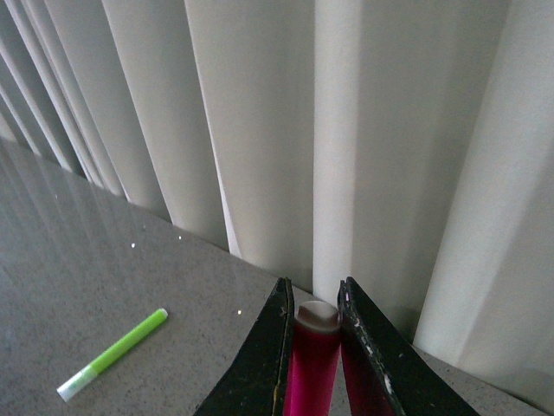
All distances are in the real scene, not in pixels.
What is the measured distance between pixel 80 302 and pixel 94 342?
8.3cm

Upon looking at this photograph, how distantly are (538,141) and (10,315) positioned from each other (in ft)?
1.974

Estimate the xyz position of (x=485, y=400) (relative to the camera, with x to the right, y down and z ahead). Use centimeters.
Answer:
(20.4, 18.5, 33.4)

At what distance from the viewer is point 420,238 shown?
37.7 centimetres

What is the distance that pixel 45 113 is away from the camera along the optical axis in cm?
71.5

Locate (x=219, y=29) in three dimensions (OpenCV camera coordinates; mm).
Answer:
(-55, -174, 326)

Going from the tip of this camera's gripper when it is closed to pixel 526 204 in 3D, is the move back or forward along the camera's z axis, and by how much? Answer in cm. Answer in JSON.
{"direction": "forward", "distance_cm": 13.0}

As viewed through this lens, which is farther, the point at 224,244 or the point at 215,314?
the point at 224,244

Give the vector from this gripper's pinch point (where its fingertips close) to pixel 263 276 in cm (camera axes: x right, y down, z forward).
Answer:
(-2.7, 6.8, 39.1)

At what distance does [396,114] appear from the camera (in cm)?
29.3

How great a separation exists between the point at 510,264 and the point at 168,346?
0.357m

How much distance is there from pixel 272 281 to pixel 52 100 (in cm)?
54.7

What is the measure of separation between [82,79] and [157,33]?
7.56 inches

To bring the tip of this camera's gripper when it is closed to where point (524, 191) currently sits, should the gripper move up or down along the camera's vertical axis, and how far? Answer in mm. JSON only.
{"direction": "up", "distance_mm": 36}

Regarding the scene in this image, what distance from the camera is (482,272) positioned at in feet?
0.917

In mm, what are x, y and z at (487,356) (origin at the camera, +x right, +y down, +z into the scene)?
(215, 147, 348)

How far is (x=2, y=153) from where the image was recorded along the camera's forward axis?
932 mm

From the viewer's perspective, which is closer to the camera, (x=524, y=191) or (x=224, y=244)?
(x=524, y=191)

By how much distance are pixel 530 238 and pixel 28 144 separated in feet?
3.619

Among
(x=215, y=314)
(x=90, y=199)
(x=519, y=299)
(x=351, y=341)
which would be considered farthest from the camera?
(x=90, y=199)

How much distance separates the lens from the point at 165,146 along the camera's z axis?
0.500 metres

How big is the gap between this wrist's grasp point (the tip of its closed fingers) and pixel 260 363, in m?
0.037

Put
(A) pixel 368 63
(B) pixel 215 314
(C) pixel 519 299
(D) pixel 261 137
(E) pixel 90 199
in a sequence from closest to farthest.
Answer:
(A) pixel 368 63
(C) pixel 519 299
(D) pixel 261 137
(B) pixel 215 314
(E) pixel 90 199

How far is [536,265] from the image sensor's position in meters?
0.268

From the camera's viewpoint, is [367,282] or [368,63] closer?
[368,63]

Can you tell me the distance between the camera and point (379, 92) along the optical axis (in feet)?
0.900

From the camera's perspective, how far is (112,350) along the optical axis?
38.4 centimetres
